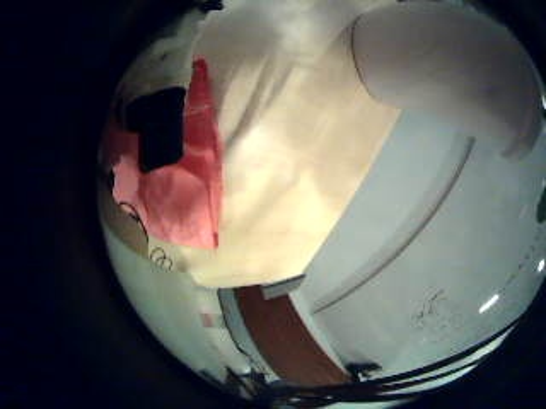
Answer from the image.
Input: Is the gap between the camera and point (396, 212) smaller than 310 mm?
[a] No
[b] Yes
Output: a
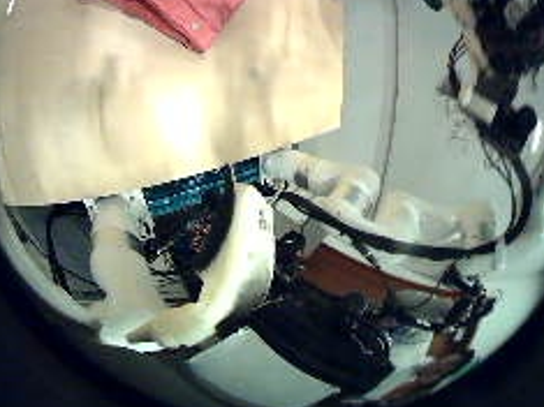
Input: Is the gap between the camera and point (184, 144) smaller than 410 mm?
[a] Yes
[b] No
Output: a
